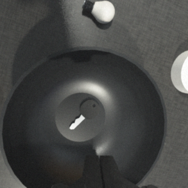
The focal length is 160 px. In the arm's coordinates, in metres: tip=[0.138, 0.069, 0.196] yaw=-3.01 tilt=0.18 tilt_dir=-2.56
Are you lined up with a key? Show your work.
Key: pixel (86, 112)
Spot straight below the gripper: (77, 115)
Gap right in the picture ≈ 0.012 m
Gap up in the picture ≈ 0.005 m
Picture right, in the arm's axes = (cos(yaw), sin(yaw)) = (cos(-3.01), sin(-3.01)) = (-0.991, -0.131)
Picture up, in the arm's axes = (-sin(yaw), cos(yaw)) = (0.131, -0.991)
Move = gap right × picture right + gap up × picture up = 0.012 × (-0.991, -0.131) + 0.005 × (0.131, -0.991) = (-0.011, -0.007) m
Target = tip + move = (0.138, 0.069) + (-0.011, -0.007) = (0.127, 0.062) m
Distance to move = √((-0.011)² + (-0.007)²) = 0.013 m
Lined up (within 0.02 m)? 0.013 < 0.02, so yes
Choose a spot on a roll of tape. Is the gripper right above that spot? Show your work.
Roll of tape: pixel (185, 71)
Spot straight below the gripper: (77, 115)
Gap right in the picture ≈ 0.138 m
Gap up in the picture ≈ 0.057 m
Picture right, in the arm's axes = (cos(yaw), sin(yaw)) = (cos(-3.01), sin(-3.01)) = (-0.991, -0.131)
Picture up, in the arm's axes = (-sin(yaw), cos(yaw)) = (0.131, -0.991)
Move = gap right × picture right + gap up × picture up = 0.138 × (-0.991, -0.131) + 0.057 × (0.131, -0.991) = (-0.129, -0.075) m
Target = tip + move = (0.138, 0.069) + (-0.129, -0.075) = (0.009, -0.006) m
Distance to move = √((-0.129)² + (-0.075)²) = 0.149 m
Lined up (within 0.02 m)? 0.149 ≥ 0.02, so no
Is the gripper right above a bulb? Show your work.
Bulb: pixel (100, 10)
Spot straight below the gripper: (77, 115)
Gap right in the picture ≈ 0.023 m
Gap up in the picture ≈ 0.124 m
Picture right, in the arm's axes = (cos(yaw), sin(yaw)) = (cos(-3.01), sin(-3.01)) = (-0.991, -0.131)
Picture up, in the arm's axes = (-sin(yaw), cos(yaw)) = (0.131, -0.991)
Move = gap right × picture right + gap up × picture up = 0.023 × (-0.991, -0.131) + 0.124 × (0.131, -0.991) = (-0.007, -0.126) m
Target = tip + move = (0.138, 0.069) + (-0.007, -0.126) = (0.131, -0.057) m
Distance to move = √((-0.007)² + (-0.126)²) = 0.126 m
Lined up (within 0.02 m)? 0.126 ≥ 0.02, so no
